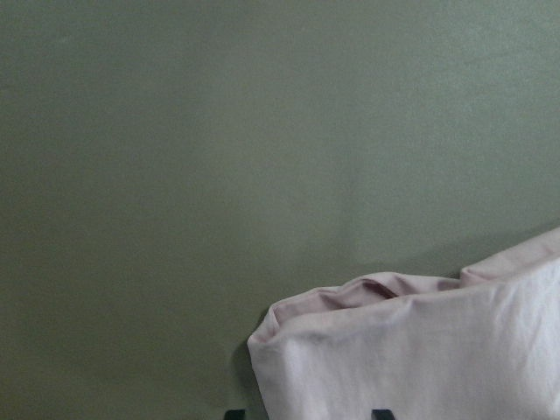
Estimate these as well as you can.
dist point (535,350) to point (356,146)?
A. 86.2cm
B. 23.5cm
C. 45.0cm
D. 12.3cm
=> D
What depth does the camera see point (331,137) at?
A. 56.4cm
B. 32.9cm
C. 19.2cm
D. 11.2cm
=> C
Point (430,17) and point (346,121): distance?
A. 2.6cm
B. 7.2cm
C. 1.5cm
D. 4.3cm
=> B
